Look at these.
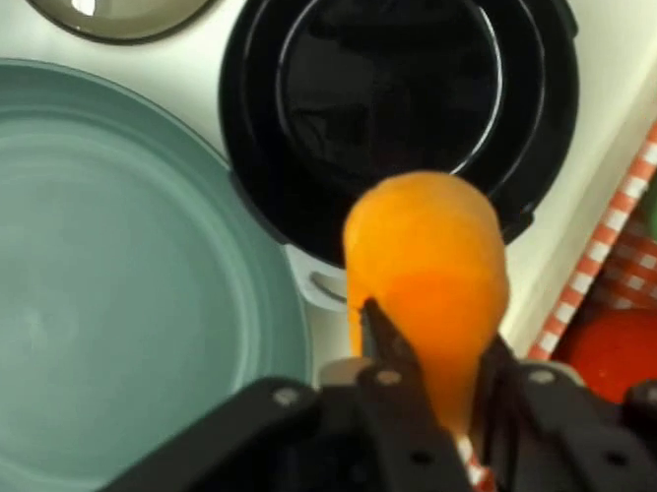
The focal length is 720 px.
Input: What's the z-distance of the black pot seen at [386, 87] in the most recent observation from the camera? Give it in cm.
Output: 29.8 centimetres.
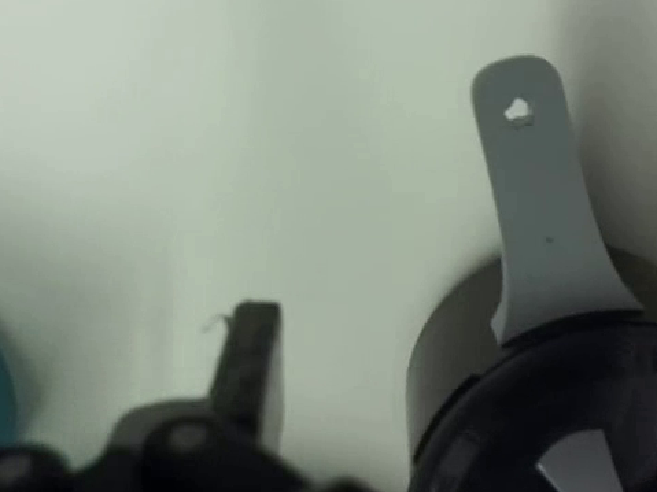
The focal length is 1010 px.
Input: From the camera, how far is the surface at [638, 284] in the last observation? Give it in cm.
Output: 33.5 centimetres.
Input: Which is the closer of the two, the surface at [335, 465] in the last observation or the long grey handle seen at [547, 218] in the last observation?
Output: The long grey handle seen at [547, 218] in the last observation.
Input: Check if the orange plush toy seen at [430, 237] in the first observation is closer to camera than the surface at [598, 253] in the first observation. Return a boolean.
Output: True
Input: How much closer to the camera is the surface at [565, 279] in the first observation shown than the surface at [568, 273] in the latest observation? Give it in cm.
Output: 3.7 centimetres.
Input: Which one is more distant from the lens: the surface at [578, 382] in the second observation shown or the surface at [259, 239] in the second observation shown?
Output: The surface at [259, 239] in the second observation shown.
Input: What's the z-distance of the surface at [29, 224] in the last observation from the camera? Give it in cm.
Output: 34.6 centimetres.
